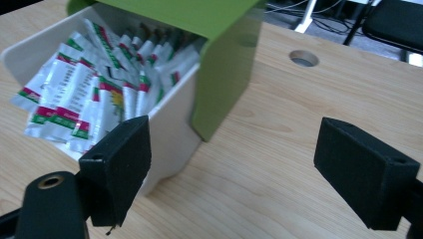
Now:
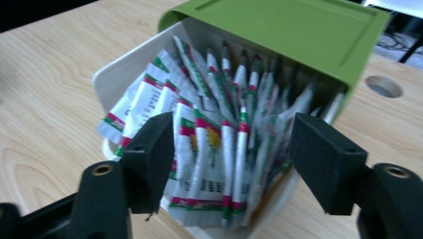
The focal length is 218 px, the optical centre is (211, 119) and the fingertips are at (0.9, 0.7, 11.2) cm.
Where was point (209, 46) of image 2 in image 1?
[127, 29]
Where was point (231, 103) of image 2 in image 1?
[137, 70]
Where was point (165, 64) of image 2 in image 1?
[79, 44]
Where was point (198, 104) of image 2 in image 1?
[105, 73]
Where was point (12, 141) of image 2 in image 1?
out of view
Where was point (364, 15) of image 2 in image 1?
out of view
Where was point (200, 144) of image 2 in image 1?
[102, 103]
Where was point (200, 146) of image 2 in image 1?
[102, 104]
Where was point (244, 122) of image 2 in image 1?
[143, 83]
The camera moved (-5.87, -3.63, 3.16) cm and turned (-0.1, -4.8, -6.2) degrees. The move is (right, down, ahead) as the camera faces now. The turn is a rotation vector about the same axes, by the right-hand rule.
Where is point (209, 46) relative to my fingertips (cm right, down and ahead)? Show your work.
Same point in image 1: (127, 29)
Lens distortion: small
With the camera's turn undone = (127, 29) rotated by (0.1, 4.8, 6.2) degrees = (157, 24)
Parallax in x = 157 − 209 = -52 px
Pixels from centre = 157 − 211 = -54 px
Depth = (focal length × move right − pixels from centre × move ahead) / parallax = (218 × (-5.87) − (-54) × 3.16) / (-52) = (-1279.66 − (-170.64)) / (-52) = -1109.02 / (-52) = 21.3 cm
Right of the camera = (x − centre x) × depth / focal length = (209 − 211) × 21.3 / 218 = -0.2 cm
Down from the camera = (y − centre y) × depth / focal length = (46 − 119) × 21.3 / 218 = -7.1 cm
From the fingertips = (right, down, depth) − fingertips = (-0.2, -7.1, 21.3) − (0.9, 0.7, 11.2) = (-1.1, -7.8, 10.1) cm
Between the fingers? no
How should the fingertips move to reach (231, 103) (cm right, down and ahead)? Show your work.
Same point in image 1: (137, 70)
Lens distortion: small
With the camera's turn undone = (137, 70) rotated by (0.1, 4.8, 6.2) degrees = (162, 64)
Parallax in x = 162 − 231 = -69 px
Pixels from centre = 162 − 211 = -49 px
Depth = (focal length × move right − pixels from centre × move ahead) / parallax = (218 × (-5.87) − (-49) × 3.16) / (-69) = (-1279.66 − (-154.84)) / (-69) = -1124.82 / (-69) = 16.3 cm
Right of the camera = (x − centre x) × depth / focal length = (231 − 211) × 16.3 / 218 = 1.5 cm
Down from the camera = (y − centre y) × depth / focal length = (103 − 119) × 16.3 / 218 = -1.2 cm
From the fingertips = (right, down, depth) − fingertips = (1.5, -1.2, 16.3) − (0.9, 0.7, 11.2) = (0.6, -1.9, 5.1) cm
Between the fingers? no
